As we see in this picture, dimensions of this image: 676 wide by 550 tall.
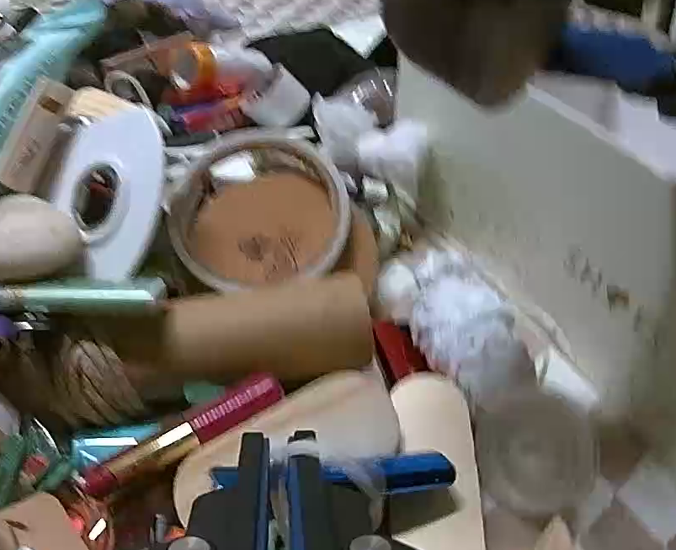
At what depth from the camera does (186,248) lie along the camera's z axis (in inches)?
9.41

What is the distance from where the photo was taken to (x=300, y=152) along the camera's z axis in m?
0.26

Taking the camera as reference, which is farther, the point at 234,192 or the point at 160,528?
the point at 234,192

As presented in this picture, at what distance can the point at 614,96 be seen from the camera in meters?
0.42

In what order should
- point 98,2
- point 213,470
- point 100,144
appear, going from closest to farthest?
point 213,470 → point 100,144 → point 98,2

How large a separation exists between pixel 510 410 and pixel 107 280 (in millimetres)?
169

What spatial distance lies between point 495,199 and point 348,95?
13.7 cm

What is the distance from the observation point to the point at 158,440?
163 mm

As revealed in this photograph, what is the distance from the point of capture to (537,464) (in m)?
0.18

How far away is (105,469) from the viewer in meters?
0.15

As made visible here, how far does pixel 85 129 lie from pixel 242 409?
0.493 ft

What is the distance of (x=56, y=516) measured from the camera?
136 mm

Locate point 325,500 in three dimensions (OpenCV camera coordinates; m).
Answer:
(-0.002, 0.043, 0.094)

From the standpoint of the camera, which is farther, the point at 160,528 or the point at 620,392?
the point at 620,392

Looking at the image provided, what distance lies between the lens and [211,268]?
9.50 inches

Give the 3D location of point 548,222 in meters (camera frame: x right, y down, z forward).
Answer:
(0.104, -0.027, 0.241)

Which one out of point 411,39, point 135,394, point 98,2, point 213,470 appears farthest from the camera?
point 98,2

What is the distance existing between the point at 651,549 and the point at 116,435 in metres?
0.23

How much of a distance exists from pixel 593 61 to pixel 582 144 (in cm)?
7.4

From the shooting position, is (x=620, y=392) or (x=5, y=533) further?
(x=620, y=392)

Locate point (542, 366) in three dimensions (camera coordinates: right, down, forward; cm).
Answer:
(10.4, 4.4, 24.4)

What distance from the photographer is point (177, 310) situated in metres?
0.20

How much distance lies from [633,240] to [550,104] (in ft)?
0.23
